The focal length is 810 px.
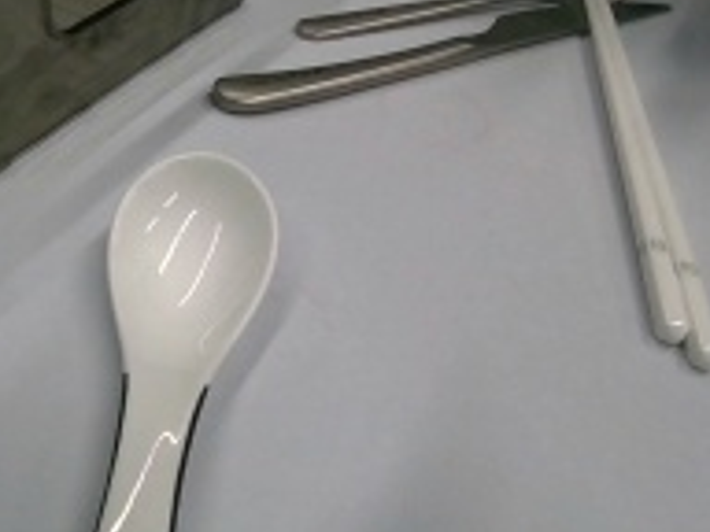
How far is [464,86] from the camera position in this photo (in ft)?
1.00

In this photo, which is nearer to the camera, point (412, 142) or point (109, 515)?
point (109, 515)

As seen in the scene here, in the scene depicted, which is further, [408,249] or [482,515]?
[408,249]

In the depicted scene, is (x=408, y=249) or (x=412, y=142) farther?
(x=412, y=142)

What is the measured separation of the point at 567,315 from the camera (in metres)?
0.23

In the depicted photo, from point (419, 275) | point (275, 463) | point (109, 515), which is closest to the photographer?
point (109, 515)

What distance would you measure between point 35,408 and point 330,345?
0.240 ft

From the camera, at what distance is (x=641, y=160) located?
0.28 metres

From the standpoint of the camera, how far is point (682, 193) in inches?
10.98

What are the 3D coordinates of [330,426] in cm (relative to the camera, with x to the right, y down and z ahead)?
(-0.6, 3.8, 19.0)

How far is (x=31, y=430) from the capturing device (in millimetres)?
175

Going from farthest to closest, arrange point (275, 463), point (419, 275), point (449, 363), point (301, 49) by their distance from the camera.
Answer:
point (301, 49) > point (419, 275) > point (449, 363) > point (275, 463)

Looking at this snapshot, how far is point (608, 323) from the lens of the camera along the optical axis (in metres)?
0.23

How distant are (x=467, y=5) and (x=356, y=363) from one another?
0.657 feet

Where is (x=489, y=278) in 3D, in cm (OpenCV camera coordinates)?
(3.8, 0.4, 23.4)

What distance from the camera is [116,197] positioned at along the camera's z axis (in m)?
0.23

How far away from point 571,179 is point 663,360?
0.07 metres

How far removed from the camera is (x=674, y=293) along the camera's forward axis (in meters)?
0.24

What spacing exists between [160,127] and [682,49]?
230mm

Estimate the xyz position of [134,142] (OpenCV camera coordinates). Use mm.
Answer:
(-70, -39, 249)

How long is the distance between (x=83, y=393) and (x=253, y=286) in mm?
49

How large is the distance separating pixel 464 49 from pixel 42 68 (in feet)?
0.53

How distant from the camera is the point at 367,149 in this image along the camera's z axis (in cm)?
26.7
